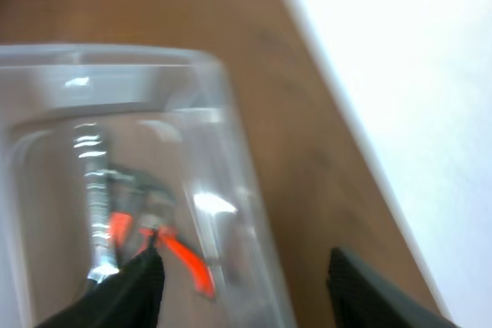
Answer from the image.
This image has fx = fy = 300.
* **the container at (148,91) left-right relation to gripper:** Left
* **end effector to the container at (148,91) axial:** 212 millimeters
